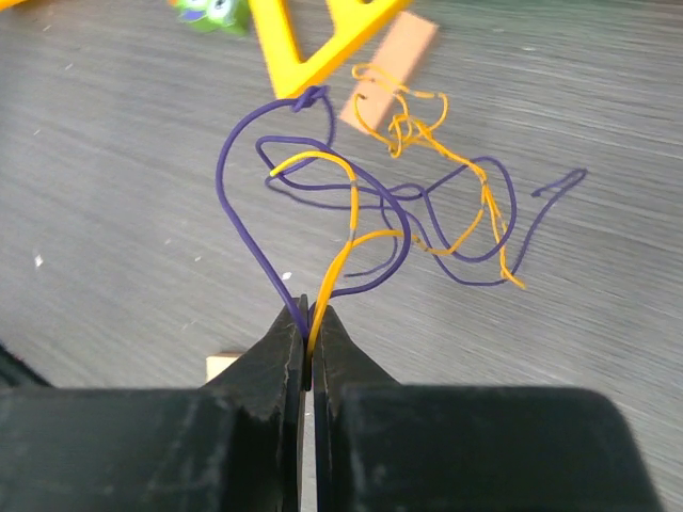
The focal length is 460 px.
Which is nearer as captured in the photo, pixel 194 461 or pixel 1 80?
pixel 194 461

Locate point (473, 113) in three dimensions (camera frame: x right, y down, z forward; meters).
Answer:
(0.079, -0.086, 0.281)

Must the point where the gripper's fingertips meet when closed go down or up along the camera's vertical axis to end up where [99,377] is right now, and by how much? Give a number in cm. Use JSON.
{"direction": "down", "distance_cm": 9.0}

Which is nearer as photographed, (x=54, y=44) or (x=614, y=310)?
(x=614, y=310)

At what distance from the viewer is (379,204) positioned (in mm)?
300

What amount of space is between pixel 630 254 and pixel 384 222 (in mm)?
136

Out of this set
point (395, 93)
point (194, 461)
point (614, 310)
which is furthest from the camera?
point (395, 93)

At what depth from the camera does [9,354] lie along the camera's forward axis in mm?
447

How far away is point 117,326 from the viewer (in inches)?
15.34

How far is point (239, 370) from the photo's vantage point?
0.087m

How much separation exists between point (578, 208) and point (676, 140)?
0.180 feet

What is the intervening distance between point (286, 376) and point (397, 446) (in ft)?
0.181

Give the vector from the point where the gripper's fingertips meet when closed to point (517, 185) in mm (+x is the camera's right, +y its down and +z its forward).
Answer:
(112, -58, 122)

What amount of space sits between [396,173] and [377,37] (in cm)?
9.1

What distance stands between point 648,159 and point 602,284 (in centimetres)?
6.9

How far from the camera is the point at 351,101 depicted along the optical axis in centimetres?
29.7

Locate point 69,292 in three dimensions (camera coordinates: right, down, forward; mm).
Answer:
(-253, 34, 414)

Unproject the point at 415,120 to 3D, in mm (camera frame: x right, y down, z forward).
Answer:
(46, -86, 294)

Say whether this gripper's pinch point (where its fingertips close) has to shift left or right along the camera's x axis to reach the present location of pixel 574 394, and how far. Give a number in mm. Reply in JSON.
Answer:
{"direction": "right", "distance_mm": 28}

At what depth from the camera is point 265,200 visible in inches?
13.20

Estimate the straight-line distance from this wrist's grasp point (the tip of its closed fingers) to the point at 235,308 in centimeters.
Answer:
20.8

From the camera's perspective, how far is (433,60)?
290 mm

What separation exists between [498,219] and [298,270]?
13.6cm

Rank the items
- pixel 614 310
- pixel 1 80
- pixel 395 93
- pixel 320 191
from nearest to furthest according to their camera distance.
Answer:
1. pixel 614 310
2. pixel 395 93
3. pixel 320 191
4. pixel 1 80

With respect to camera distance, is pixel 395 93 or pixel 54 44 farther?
pixel 54 44

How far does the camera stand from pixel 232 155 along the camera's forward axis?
0.347 metres

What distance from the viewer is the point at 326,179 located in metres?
0.317
